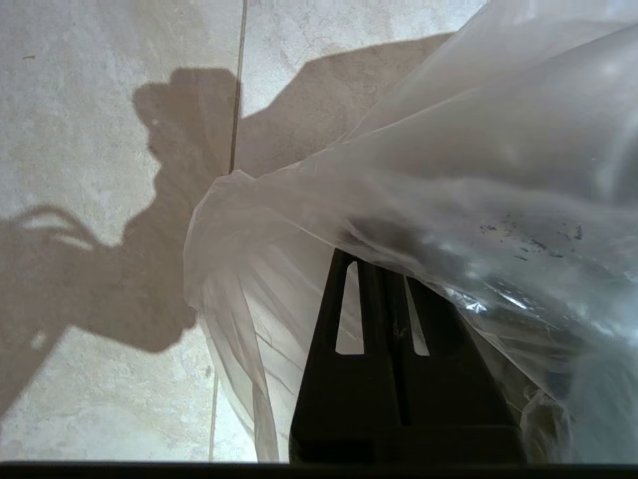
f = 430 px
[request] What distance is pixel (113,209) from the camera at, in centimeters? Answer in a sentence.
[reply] Looking through the camera, pixel (113,209) is about 35.4 centimeters away.
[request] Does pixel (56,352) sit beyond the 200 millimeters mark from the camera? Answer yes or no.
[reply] Yes.
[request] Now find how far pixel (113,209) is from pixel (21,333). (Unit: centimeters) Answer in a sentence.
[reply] The distance of pixel (21,333) from pixel (113,209) is about 12.7 centimeters.
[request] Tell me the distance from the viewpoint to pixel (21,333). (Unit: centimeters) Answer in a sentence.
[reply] Pixel (21,333) is at a depth of 35.8 centimeters.
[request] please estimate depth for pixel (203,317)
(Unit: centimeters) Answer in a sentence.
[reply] In this image, the depth of pixel (203,317) is roughly 36.7 centimeters.
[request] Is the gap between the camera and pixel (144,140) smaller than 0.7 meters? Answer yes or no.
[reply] Yes.
